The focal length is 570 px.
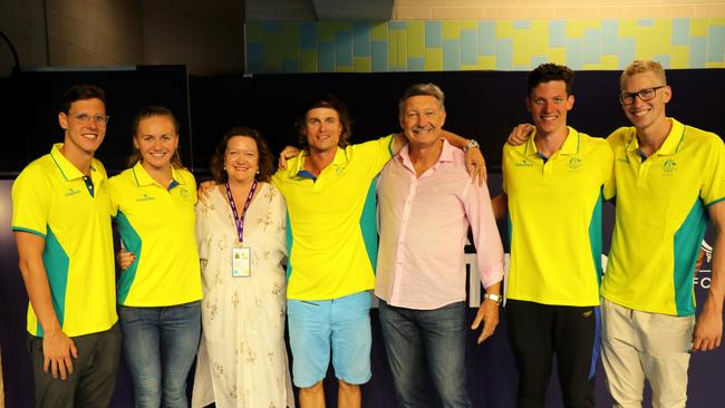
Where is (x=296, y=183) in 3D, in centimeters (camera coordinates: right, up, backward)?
(-27, 9, -234)

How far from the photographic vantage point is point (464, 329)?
7.36 feet

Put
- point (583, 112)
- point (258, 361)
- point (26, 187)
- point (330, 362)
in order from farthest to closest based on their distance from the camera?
point (583, 112), point (330, 362), point (258, 361), point (26, 187)

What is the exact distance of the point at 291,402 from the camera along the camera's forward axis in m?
2.49

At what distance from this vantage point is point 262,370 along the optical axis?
7.71ft

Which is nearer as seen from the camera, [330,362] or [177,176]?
[177,176]

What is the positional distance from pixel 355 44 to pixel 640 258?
14.3 ft

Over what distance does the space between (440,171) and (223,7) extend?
25.6 feet

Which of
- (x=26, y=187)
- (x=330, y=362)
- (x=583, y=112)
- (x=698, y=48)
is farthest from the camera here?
(x=698, y=48)

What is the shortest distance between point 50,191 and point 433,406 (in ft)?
6.42

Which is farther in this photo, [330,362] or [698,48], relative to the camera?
[698,48]

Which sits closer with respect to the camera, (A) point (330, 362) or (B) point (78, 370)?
(B) point (78, 370)

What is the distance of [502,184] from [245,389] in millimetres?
1404

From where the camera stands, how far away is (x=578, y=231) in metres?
2.10

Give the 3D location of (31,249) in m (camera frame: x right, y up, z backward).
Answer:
(-1.15, -0.16, -1.96)

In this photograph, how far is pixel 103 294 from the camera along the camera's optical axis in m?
2.11

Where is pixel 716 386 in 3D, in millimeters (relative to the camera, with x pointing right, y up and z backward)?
(1654, -852, -2641)

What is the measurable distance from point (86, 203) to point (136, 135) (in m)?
0.33

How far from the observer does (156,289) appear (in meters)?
2.18

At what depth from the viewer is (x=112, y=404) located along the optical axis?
9.09ft

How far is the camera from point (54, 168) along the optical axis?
2039 millimetres

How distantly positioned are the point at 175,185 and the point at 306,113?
598 millimetres

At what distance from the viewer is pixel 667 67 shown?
5.82 meters
